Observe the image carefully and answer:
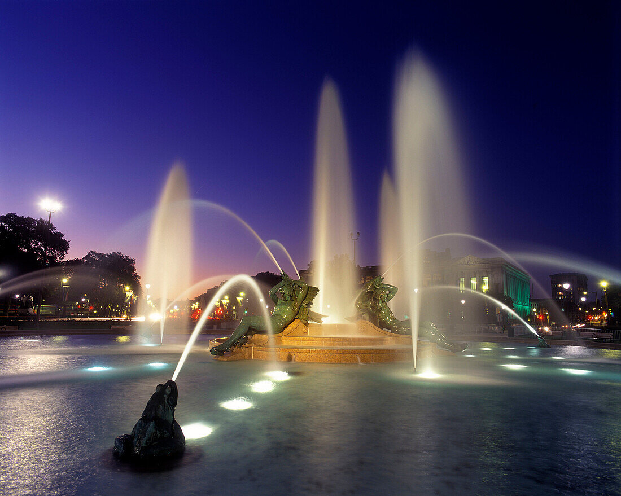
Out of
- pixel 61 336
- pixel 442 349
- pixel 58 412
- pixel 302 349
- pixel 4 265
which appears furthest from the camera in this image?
pixel 4 265

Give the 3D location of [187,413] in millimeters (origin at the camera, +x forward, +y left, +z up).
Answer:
(7336, 2280, -3068)

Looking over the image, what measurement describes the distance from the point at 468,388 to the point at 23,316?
208ft

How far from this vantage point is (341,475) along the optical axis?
4.61 meters

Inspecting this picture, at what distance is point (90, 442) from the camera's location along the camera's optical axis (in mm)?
5648

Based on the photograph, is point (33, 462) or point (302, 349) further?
point (302, 349)

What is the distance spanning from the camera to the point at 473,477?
463cm

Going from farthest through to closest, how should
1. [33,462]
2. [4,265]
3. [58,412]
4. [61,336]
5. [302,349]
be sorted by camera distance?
[4,265] > [61,336] > [302,349] > [58,412] > [33,462]

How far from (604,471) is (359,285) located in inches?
2625

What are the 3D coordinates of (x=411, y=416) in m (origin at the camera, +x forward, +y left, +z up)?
(7.29, -1.85, -3.09)

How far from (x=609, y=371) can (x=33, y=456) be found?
17.4 meters

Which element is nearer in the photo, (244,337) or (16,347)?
(244,337)

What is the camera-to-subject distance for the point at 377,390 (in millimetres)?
9680

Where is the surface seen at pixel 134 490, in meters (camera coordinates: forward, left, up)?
(4.16, 1.84, -2.54)

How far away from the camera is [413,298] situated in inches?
781

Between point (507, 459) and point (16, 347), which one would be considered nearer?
point (507, 459)

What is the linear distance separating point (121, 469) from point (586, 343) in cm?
3222

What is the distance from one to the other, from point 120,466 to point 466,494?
3.99 metres

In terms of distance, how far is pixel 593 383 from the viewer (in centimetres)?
1136

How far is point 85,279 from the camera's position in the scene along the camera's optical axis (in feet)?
251

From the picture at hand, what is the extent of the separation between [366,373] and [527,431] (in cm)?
624

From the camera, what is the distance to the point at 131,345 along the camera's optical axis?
909 inches

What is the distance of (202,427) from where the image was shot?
6.44 metres
